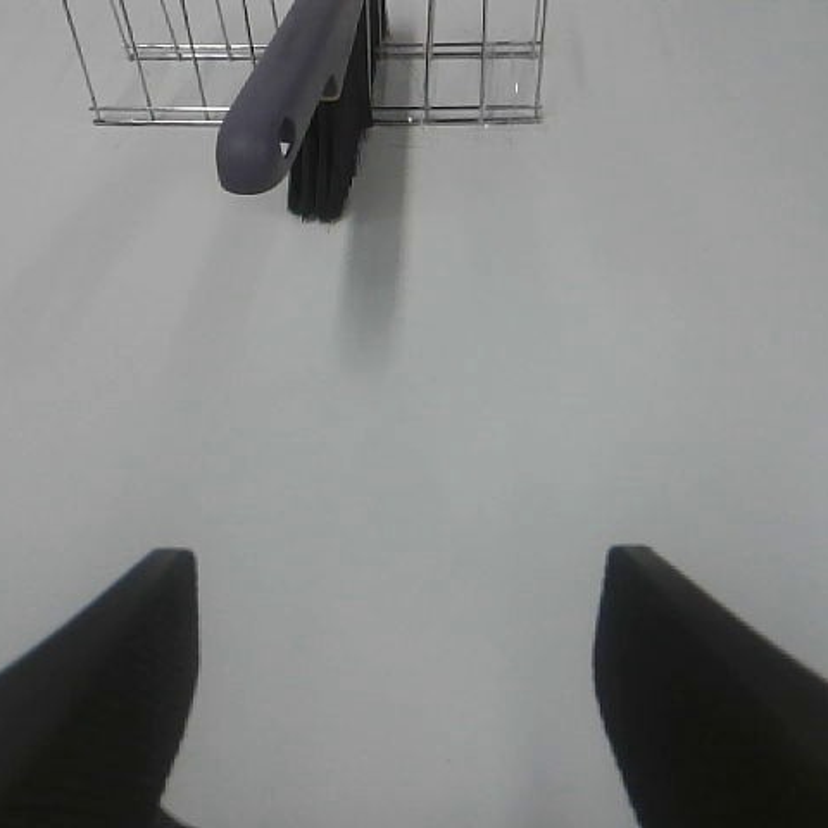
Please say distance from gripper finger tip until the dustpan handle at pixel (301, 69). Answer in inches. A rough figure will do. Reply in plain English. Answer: Measured from the fingertips, the dustpan handle at pixel (301, 69) is 12 in away.
